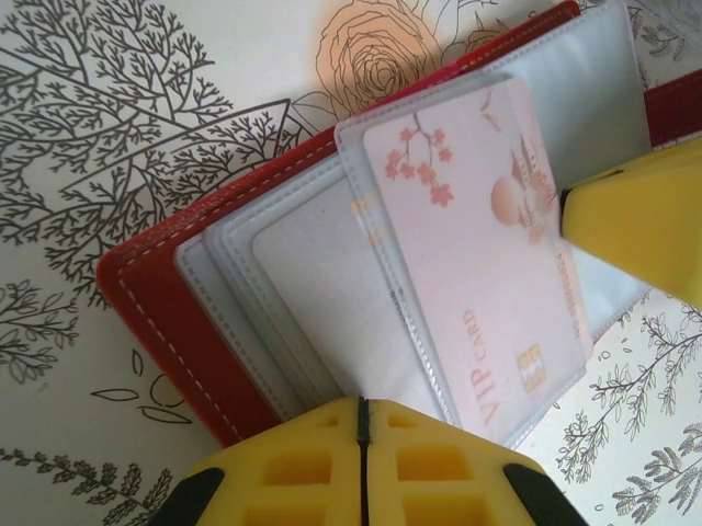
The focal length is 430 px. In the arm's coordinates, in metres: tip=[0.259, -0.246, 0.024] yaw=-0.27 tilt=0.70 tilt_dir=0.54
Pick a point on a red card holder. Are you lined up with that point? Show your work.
Red card holder: pixel (139, 279)
Spot straight below the gripper: (338, 406)
Offset right in the picture ≈ -0.044 m
Offset up in the picture ≈ 0.031 m
Picture right, in the arm's axes = (cos(yaw), sin(yaw)) = (cos(-0.27), sin(-0.27)) = (0.964, -0.267)
Picture up, in the arm's axes = (-sin(yaw), cos(yaw)) = (0.267, 0.964)
Move = offset right × picture right + offset up × picture up = -0.044 × (0.964, -0.267) + 0.031 × (0.267, 0.964) = (-0.034, 0.042) m
Target = tip + move = (0.259, -0.246) + (-0.034, 0.042) = (0.225, -0.204) m
Distance to move = √((-0.034)² + 0.042²) = 0.054 m
Lined up (within 0.02 m)? 0.054 ≥ 0.02, so no
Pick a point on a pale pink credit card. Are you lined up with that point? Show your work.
Pale pink credit card: pixel (462, 170)
Spot straight below the gripper: (338, 406)
Offset right in the picture ≈ 0.025 m
Offset up in the picture ≈ 0.056 m
Picture right, in the arm's axes = (cos(yaw), sin(yaw)) = (cos(-0.27), sin(-0.27)) = (0.964, -0.267)
Picture up, in the arm's axes = (-sin(yaw), cos(yaw)) = (0.267, 0.964)
Move = offset right × picture right + offset up × picture up = 0.025 × (0.964, -0.267) + 0.056 × (0.267, 0.964) = (0.039, 0.047) m
Target = tip + move = (0.259, -0.246) + (0.039, 0.047) = (0.298, -0.199) m
Distance to move = √(0.039² + 0.047²) = 0.061 m
Lined up (within 0.02 m)? 0.061 ≥ 0.02, so no
